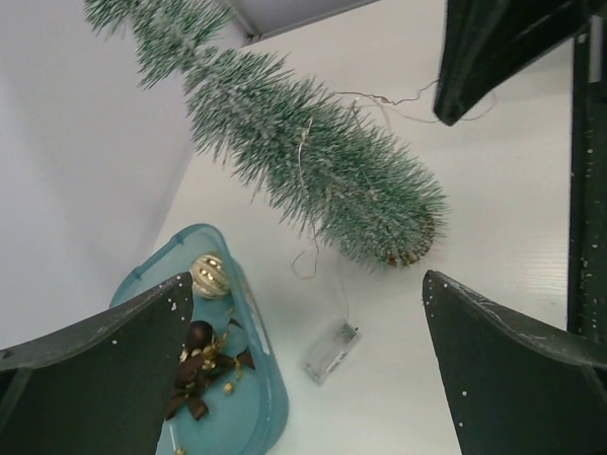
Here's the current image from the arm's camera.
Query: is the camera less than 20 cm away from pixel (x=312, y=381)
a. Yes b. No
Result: b
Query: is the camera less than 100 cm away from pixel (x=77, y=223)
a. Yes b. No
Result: a
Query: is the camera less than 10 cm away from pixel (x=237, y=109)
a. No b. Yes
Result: a
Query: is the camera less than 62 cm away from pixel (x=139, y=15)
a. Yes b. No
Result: a
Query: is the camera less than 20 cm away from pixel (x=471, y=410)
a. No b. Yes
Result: b
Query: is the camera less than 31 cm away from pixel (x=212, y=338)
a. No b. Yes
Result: a
